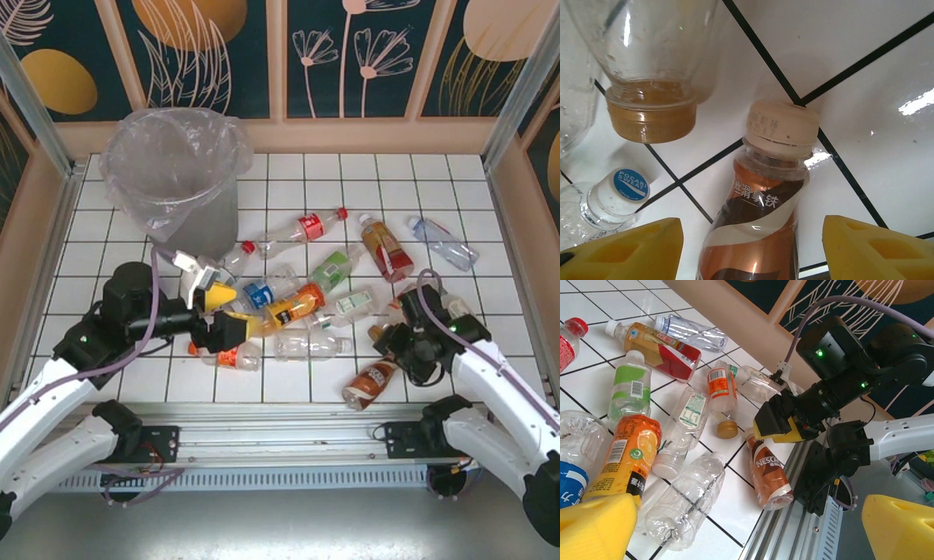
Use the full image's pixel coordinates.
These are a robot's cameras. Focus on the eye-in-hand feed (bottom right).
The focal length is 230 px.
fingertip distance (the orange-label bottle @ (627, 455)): 9.5 inches
